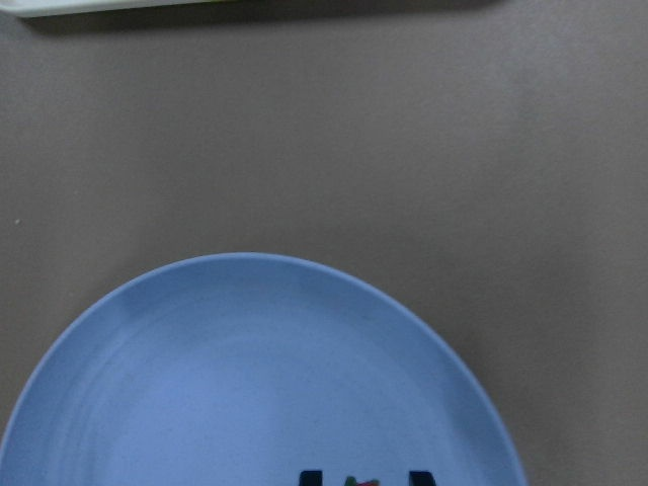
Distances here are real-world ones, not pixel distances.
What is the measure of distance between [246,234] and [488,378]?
0.421 feet

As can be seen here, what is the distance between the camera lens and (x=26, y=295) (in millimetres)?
244

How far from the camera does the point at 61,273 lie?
0.242 meters

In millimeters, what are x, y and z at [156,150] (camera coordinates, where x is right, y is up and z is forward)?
(-87, 47, 241)

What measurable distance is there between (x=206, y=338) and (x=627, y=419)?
0.185m

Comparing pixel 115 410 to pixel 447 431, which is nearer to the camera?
pixel 447 431

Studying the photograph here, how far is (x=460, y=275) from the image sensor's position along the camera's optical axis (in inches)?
8.23

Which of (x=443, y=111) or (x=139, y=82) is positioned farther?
(x=139, y=82)

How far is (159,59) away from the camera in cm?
24.5

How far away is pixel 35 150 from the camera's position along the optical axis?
252 mm

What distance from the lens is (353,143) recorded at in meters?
0.223

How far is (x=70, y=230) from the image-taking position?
0.800 feet

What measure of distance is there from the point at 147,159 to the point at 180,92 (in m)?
0.039

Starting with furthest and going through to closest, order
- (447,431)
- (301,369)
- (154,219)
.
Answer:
(154,219), (301,369), (447,431)

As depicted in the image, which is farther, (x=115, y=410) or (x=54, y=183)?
(x=54, y=183)

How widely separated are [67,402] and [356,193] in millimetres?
167

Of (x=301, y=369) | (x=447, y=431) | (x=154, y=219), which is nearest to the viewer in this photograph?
(x=447, y=431)

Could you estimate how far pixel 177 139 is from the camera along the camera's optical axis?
0.785ft

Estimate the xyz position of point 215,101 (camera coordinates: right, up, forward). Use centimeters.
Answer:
(-5.6, 7.1, 23.8)

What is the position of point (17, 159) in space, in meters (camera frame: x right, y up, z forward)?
(-0.167, 0.045, 0.253)

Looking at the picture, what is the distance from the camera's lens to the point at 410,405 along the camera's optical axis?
0.199 m

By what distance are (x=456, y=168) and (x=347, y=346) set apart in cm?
9.5
